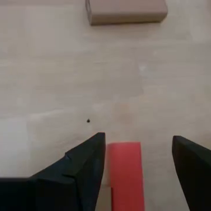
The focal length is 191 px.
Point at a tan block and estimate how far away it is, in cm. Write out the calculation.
Position in the image: (126, 9)
Opposite edges: (86, 12), (167, 12)
Apparent size = 167 − 86 = 81 px
True size ≈ 8.0 cm
Depth = focal length × true size ÷ apparent size = 191 × 8.0 ÷ 81 = 18.9 cm
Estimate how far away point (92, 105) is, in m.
0.162
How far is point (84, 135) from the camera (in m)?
0.155
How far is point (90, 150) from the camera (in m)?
0.079
